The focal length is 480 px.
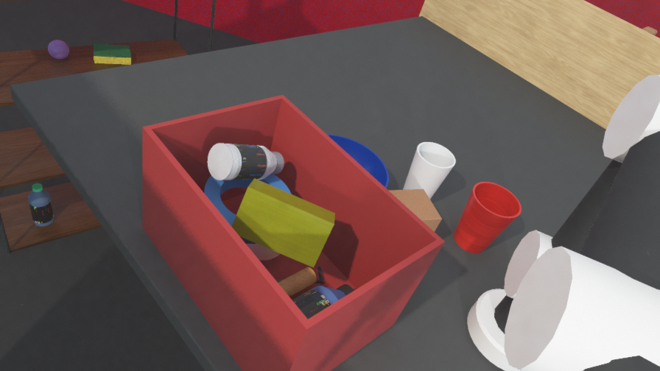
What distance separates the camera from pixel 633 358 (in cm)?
27.8

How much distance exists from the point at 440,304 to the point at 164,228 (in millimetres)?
390

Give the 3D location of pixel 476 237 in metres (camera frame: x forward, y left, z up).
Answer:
(0.752, -0.229, -0.081)

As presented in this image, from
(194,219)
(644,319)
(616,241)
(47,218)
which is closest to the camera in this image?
(644,319)

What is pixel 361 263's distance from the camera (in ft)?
2.094

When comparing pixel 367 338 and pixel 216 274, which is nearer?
pixel 216 274

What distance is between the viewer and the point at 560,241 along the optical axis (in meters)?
0.545

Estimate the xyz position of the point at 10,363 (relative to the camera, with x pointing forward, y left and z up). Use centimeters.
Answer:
(136.4, 90.3, -50.3)

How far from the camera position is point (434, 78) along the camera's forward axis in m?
1.220

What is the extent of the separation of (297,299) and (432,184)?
32.4 cm

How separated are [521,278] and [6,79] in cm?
143.4

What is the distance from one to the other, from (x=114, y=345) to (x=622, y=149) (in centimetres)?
147.8

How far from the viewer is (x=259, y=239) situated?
1.770ft

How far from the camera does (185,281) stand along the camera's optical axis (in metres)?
0.591

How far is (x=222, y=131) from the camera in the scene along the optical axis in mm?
622

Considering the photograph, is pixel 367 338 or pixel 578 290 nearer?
pixel 578 290

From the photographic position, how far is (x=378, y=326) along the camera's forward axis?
0.586m
